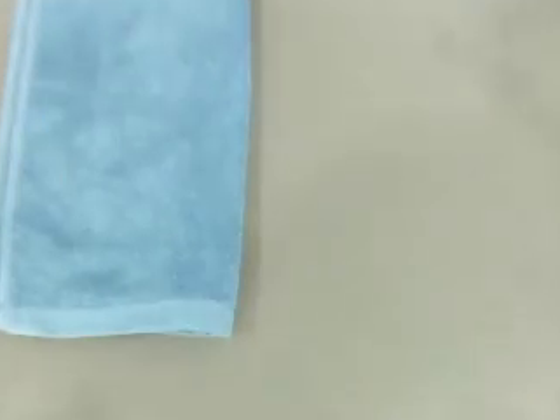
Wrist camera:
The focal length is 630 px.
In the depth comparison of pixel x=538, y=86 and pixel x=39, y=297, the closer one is pixel x=39, y=297.
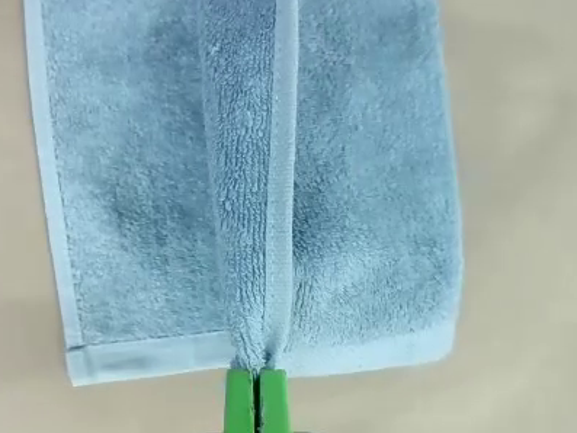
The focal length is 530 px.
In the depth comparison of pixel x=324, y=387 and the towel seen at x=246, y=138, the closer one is the towel seen at x=246, y=138.
